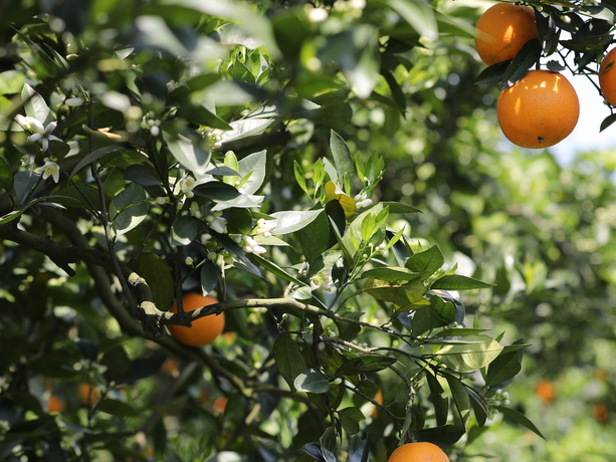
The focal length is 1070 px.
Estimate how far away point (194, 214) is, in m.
0.915
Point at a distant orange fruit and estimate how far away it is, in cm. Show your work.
Location: (538, 109)
Edge pixels: (501, 129), (574, 91)
Apparent size = √((574 - 501)² + (129 - 91)²) = 82 px
Physical size ≈ 7.3 cm
Depth = focal length × physical size / apparent size = 1070 × 7.3 / 82 = 95.3 cm
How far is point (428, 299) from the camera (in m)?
0.931
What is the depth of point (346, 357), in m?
0.959
